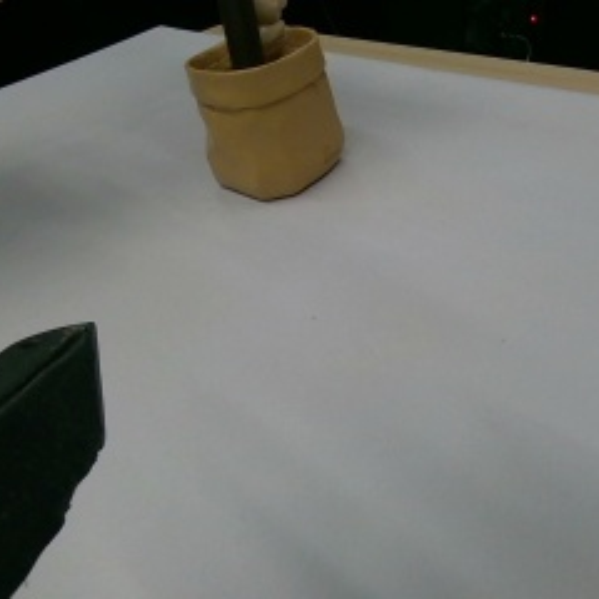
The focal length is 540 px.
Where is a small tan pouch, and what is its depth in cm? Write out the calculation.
Location: (265, 106)
Opposite edges: (257, 69), (288, 195)
Size in the image = sqrt((288 - 257)**2 + (195 - 69)**2) = 130 px
Real size ~ 7.2 cm
Distance = focal length * real size / size in the image = 540 * 7.2 / 130 = 29.9 cm
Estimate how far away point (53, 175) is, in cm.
39.9
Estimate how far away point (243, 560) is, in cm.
16.6
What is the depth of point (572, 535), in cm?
15.6
